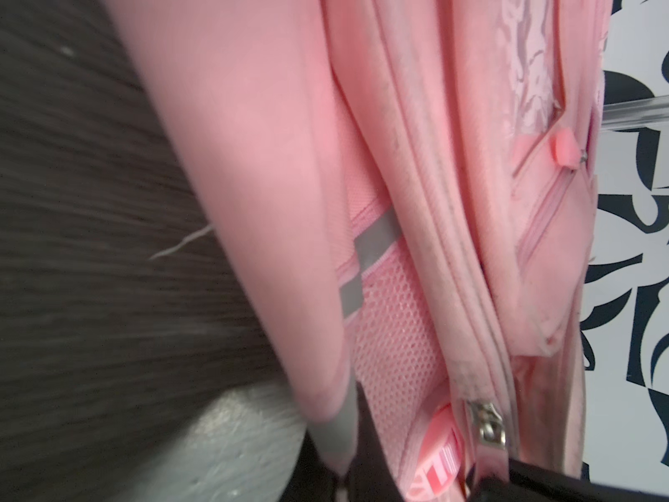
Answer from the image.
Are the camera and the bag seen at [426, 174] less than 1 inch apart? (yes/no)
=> no
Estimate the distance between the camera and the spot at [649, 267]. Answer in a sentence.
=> That's 20 inches.
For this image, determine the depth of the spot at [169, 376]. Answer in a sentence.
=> The depth is 3 inches.
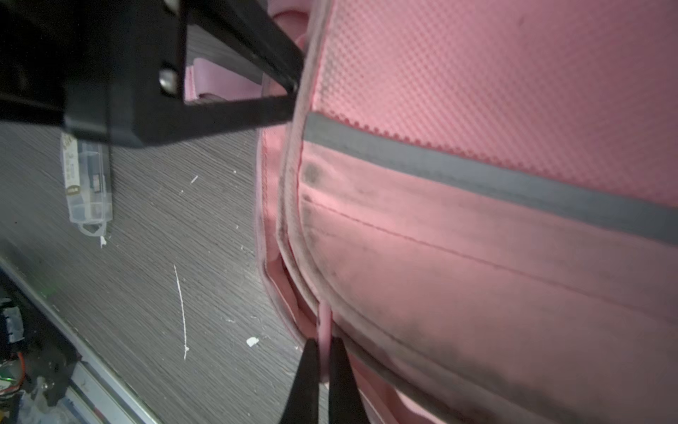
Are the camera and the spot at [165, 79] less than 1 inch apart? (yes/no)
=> no
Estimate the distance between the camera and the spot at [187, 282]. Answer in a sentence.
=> That's 8 inches.
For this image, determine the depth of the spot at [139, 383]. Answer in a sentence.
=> The depth is 9 inches.
